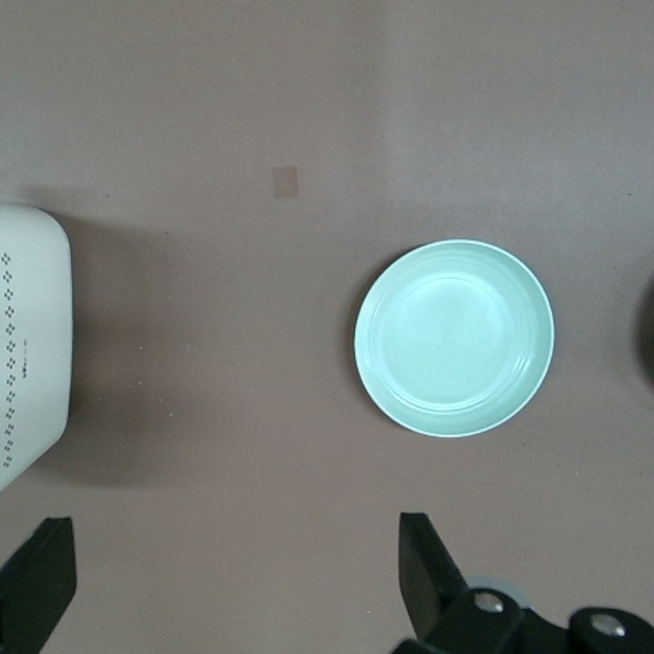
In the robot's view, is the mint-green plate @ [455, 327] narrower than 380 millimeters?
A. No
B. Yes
B.
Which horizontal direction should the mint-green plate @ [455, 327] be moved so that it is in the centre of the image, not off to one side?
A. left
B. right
A.
